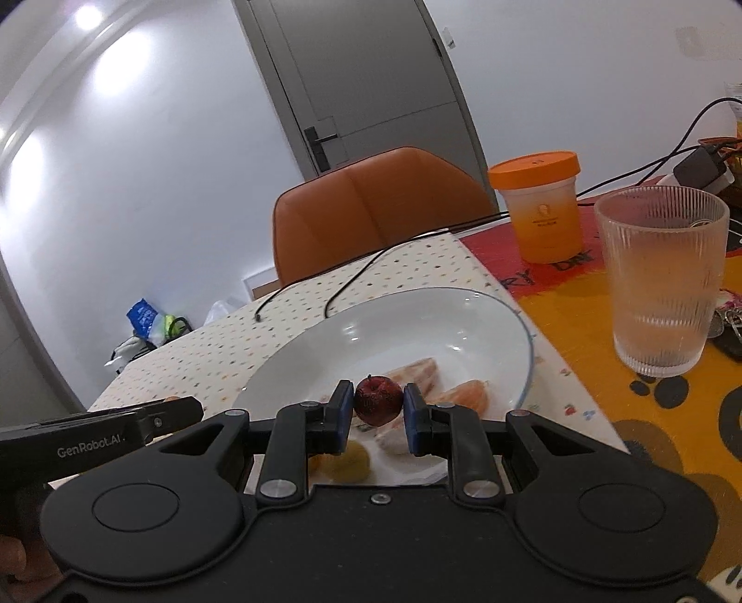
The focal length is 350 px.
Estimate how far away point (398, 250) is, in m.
0.520
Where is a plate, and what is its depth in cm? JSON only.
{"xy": [472, 333], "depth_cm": 23.7}
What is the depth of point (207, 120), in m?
1.407
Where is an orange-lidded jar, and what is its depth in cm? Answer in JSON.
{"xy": [537, 185], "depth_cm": 29.1}
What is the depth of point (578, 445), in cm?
6.9
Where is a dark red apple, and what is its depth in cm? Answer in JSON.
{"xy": [377, 402], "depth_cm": 12.9}
